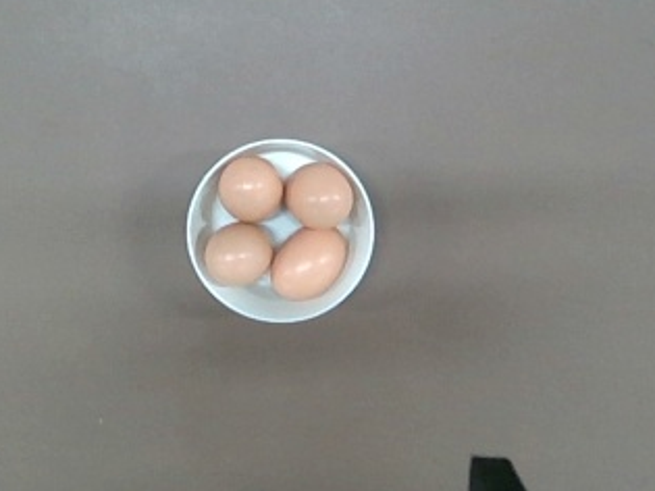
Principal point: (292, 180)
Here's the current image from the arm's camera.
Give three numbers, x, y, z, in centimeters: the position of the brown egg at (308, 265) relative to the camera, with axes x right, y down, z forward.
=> (1.1, 5.4, 51.1)
